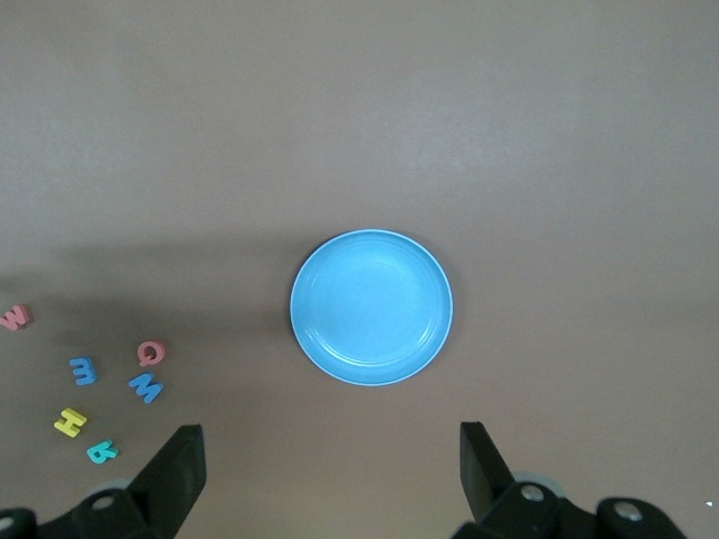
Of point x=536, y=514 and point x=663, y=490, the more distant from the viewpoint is point x=663, y=490.
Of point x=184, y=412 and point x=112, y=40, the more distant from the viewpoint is point x=184, y=412.
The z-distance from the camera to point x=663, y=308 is 54.6 cm.
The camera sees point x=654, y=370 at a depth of 56.2 cm.
